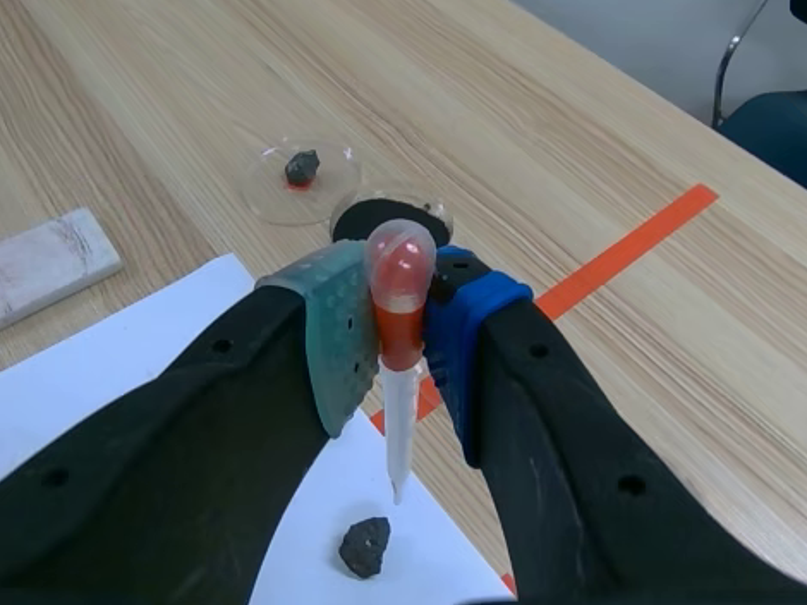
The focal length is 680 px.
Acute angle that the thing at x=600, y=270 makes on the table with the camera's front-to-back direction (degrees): 56
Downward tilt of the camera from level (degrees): 55
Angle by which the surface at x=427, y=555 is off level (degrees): 0
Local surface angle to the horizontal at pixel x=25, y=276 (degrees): 2
